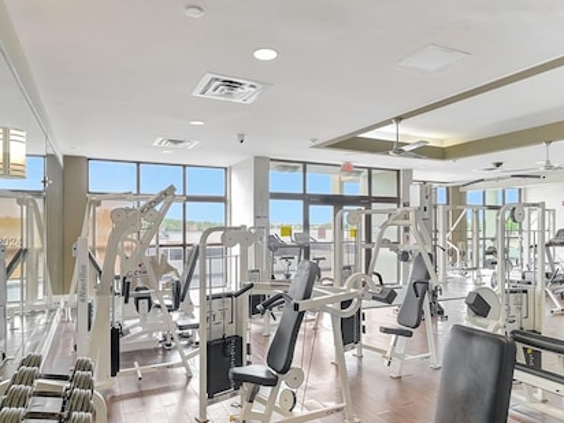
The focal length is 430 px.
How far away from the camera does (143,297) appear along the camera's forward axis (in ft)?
14.9

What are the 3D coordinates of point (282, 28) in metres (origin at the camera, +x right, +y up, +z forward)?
(0.01, 1.21, 2.96)

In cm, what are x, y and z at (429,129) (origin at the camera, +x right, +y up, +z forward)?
(229, 126, 676)

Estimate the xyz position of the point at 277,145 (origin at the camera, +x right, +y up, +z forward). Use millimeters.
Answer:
(-76, 1055, 7097)

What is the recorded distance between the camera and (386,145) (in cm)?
761

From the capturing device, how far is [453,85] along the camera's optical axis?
4.07 meters

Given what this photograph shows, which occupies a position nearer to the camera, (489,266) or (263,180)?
(263,180)

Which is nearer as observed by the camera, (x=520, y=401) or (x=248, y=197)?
(x=520, y=401)

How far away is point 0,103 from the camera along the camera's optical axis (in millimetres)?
3072

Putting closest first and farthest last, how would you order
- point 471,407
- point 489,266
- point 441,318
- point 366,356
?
point 471,407 → point 366,356 → point 441,318 → point 489,266

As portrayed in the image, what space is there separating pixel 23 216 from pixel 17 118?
3.29 ft

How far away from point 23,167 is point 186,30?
206 cm

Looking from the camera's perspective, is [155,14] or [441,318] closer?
[155,14]

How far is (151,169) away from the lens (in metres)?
8.65

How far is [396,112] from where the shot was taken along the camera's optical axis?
16.4 feet

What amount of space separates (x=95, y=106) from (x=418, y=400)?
4.33 metres

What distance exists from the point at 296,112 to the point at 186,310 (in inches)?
111

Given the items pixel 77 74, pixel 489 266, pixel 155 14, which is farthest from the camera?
pixel 489 266

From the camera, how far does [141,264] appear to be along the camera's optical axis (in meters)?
4.96

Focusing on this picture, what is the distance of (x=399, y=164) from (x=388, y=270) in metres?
2.41

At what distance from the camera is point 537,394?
10.6ft

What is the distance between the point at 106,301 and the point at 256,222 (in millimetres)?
4601

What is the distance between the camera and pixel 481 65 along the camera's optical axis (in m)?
3.56
